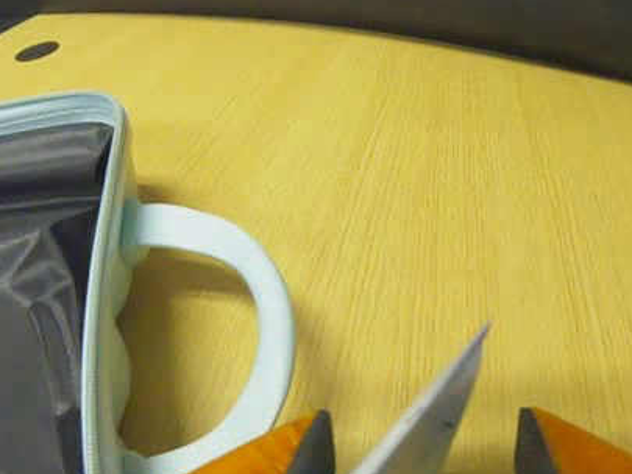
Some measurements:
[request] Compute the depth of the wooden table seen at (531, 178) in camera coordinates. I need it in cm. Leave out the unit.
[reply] 31.4
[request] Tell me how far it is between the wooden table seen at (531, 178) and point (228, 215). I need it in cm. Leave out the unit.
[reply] 20.1
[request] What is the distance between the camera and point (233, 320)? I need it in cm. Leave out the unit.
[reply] 22.6
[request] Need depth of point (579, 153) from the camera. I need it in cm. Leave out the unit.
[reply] 33.4
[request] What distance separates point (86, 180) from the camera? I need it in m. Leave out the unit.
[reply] 0.246
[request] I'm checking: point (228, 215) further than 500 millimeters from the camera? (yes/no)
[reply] no
